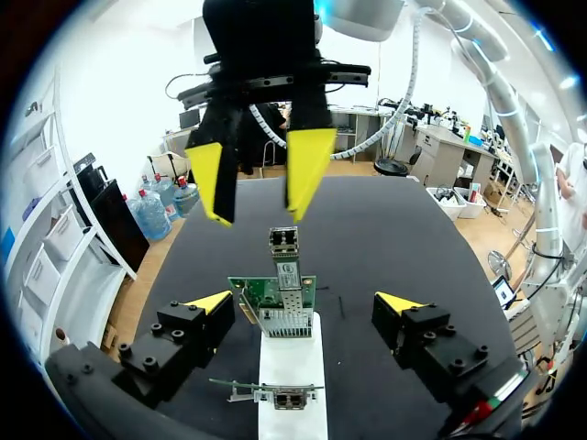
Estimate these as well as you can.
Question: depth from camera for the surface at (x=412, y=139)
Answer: 176.5 cm.

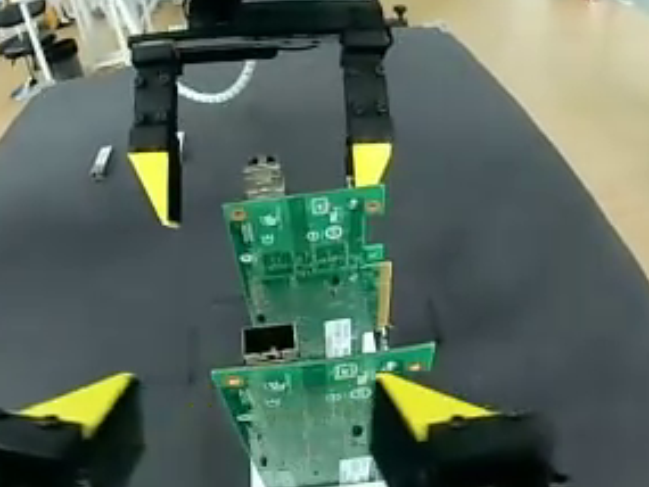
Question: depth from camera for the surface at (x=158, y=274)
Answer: 36.5 cm.

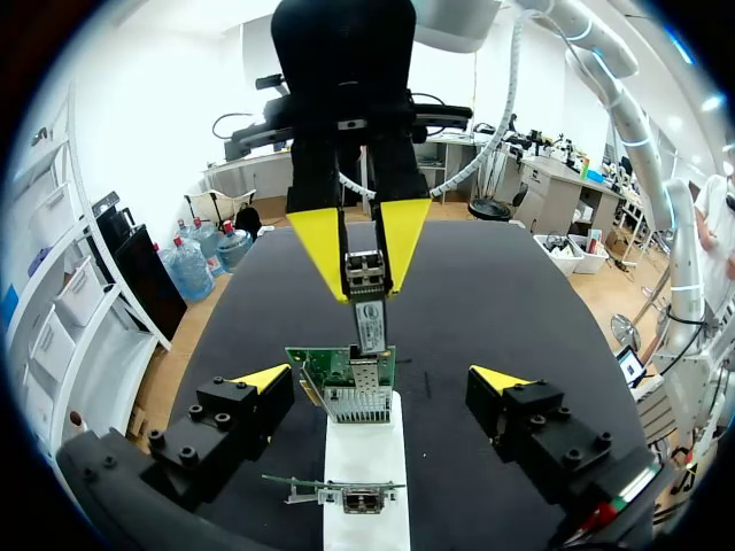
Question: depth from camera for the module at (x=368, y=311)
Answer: 12.0 cm.

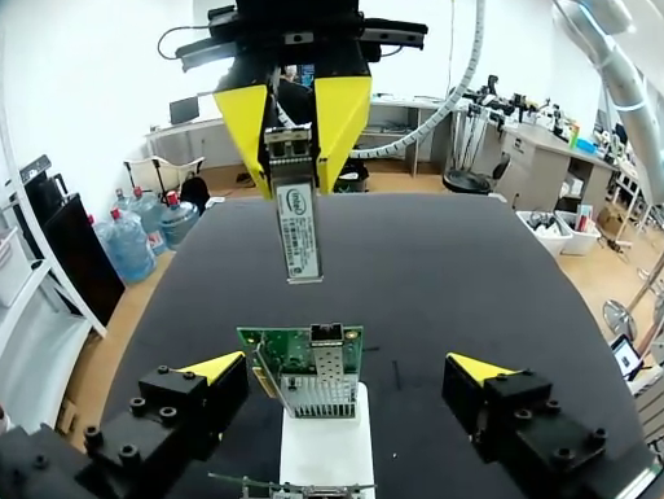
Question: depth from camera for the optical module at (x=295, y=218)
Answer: 11.3 cm.

